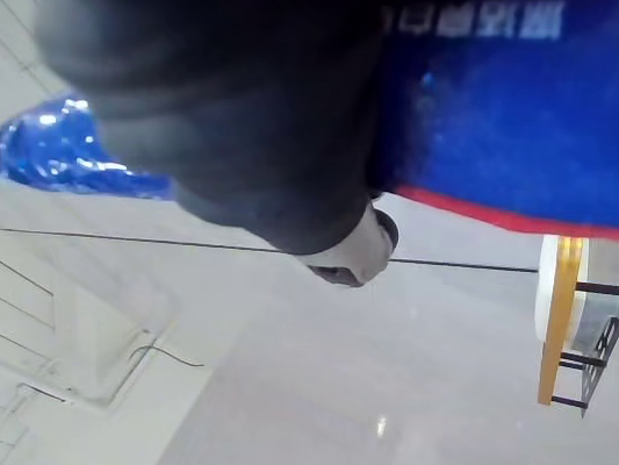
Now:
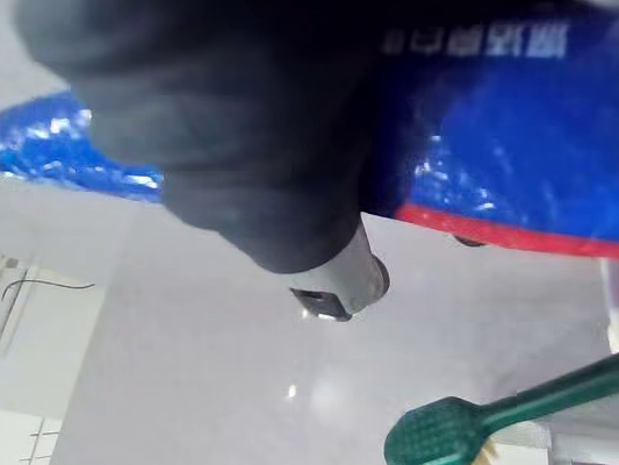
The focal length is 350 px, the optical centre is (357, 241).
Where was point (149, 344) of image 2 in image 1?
[234, 443]
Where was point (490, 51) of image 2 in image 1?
moved
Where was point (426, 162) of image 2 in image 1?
moved
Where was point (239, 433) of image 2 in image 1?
out of view
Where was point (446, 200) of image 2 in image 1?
moved
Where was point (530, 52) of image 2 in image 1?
moved
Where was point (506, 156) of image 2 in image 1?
moved
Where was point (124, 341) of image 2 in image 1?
[214, 432]
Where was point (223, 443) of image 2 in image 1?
out of view
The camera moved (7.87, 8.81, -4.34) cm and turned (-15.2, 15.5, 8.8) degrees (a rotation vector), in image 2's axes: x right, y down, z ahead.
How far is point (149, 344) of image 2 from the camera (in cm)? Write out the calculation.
In image 1: (234, 443)
Lens distortion: small
Without the rotation = (234, 443) rotated by (15.2, -15.5, -8.8) degrees = (165, 373)
Shift in y = 373 - 344 = 29 px
Pixels from centre = 373 - 241 = 132 px
Depth = (focal length · move down - pixels from centre · move ahead) / shift = (350 · 8.81 - 132 · (-4.34)) / 29 = (3083.5 - (-572.88)) / 29 = 3656.38 / 29 = 126.1 cm
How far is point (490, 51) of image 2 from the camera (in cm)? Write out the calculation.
In image 1: it moved, so can't triangulate
Depth ≈ 6.8 cm
